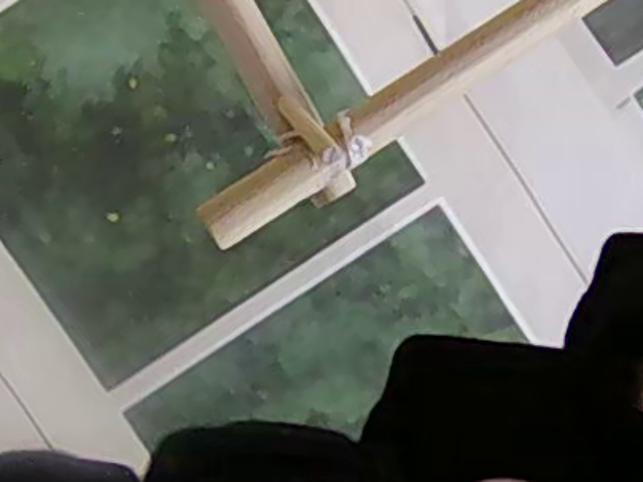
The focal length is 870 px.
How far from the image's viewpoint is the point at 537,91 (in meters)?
0.511

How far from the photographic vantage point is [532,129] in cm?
50.8

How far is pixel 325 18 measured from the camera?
510 mm

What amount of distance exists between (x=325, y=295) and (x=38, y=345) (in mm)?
159

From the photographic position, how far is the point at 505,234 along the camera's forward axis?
502 mm

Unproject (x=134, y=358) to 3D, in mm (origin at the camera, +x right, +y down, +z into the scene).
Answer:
(-102, 67, 498)

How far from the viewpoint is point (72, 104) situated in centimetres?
49.5

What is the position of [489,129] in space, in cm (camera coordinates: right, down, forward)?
(10.0, -6.5, 50.7)

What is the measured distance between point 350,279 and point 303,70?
12.3cm

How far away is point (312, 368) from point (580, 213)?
18.2 centimetres

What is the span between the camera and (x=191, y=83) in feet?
1.617

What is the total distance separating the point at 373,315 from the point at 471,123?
126 mm

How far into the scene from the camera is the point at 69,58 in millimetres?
495

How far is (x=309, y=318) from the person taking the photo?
496mm

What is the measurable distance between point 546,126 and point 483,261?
0.090 metres

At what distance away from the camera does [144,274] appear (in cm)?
49.7

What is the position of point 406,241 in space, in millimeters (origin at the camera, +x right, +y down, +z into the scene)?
(50, 1, 496)
